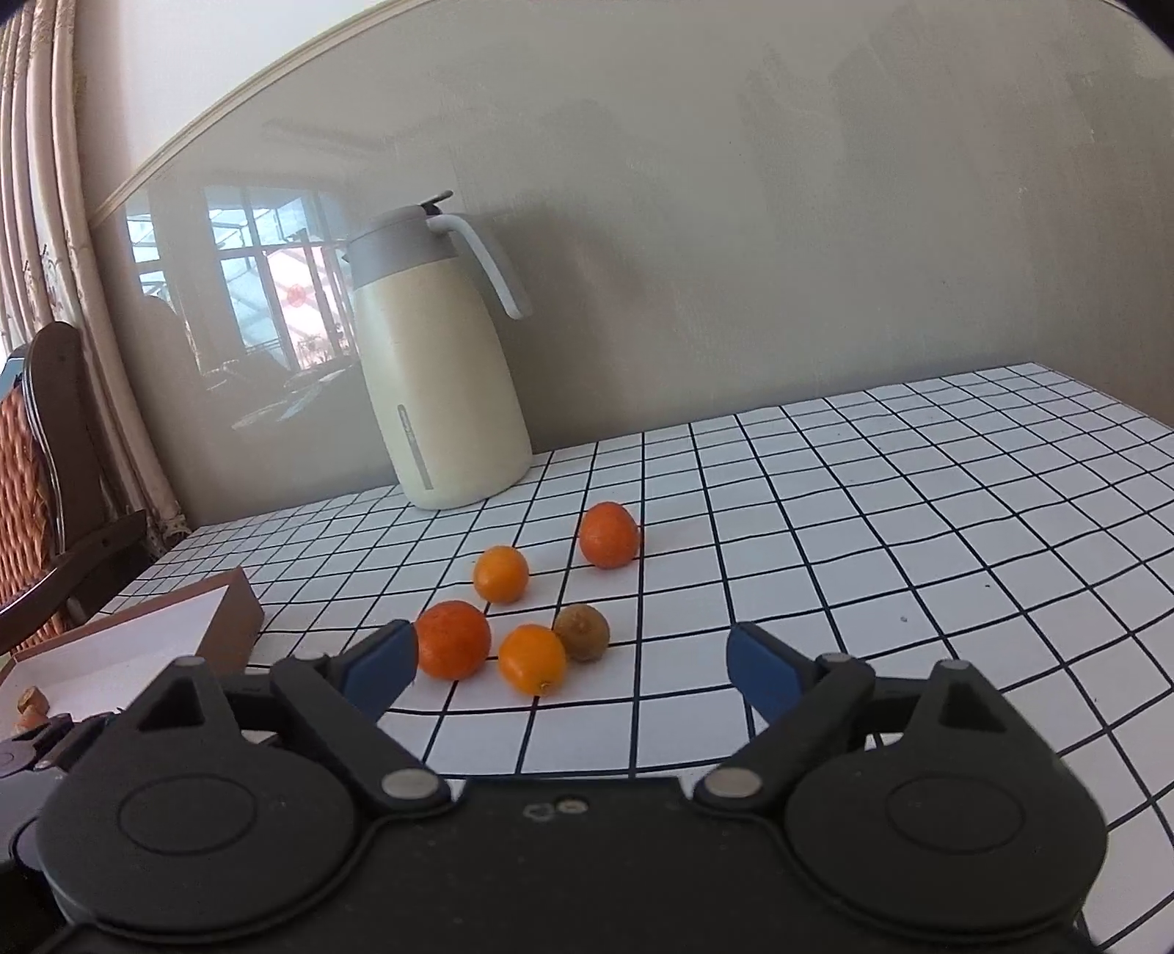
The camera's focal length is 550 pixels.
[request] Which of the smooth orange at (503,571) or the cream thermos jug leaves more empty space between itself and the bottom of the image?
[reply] the cream thermos jug
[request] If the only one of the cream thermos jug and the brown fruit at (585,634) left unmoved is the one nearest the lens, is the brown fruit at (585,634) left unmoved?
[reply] yes
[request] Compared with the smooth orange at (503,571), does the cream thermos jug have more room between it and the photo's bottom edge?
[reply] yes
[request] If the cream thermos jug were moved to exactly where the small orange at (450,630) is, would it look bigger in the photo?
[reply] yes
